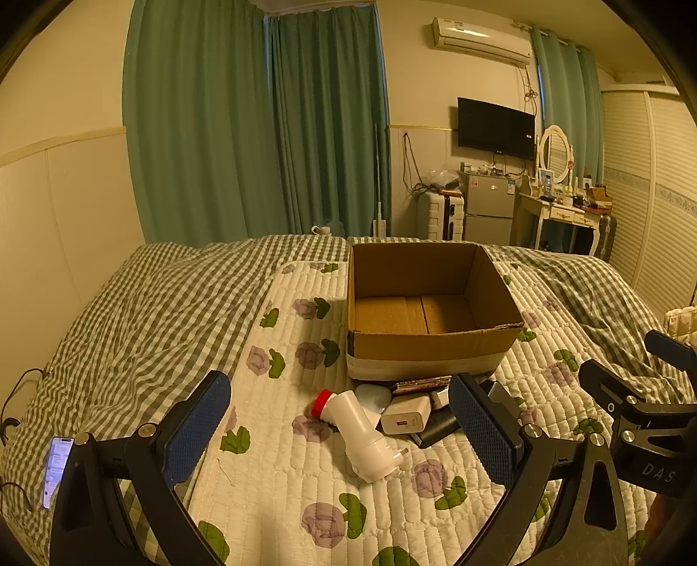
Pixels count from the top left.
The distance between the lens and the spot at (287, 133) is 1.92 m.
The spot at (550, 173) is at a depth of 1.46 m.
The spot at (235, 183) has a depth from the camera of 1.36 m.
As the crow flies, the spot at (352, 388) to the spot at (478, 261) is 0.29 m.
